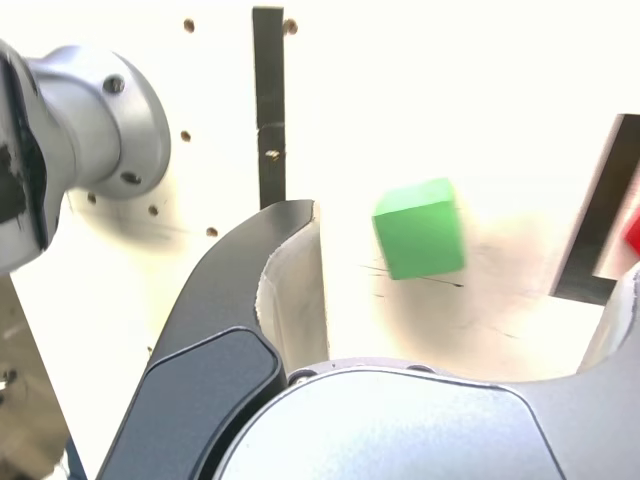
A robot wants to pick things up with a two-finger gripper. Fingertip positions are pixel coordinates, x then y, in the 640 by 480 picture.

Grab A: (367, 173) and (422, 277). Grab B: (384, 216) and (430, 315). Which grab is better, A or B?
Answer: A

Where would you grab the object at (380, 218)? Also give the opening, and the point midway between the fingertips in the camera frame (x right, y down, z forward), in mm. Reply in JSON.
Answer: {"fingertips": [[370, 231], [481, 210]], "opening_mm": 64, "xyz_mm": [62, -11, 228]}

